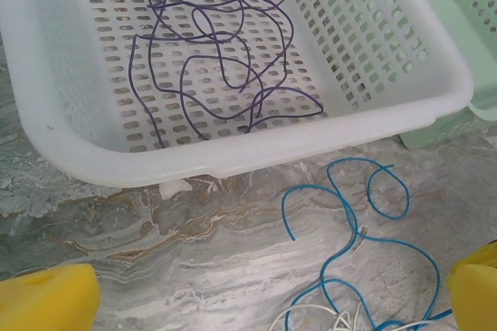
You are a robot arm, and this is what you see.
To grasp the white basket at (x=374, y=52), the jaws have to slide right.
The white basket lies ahead of the gripper tips, along the gripper axis, by 23.1 cm.
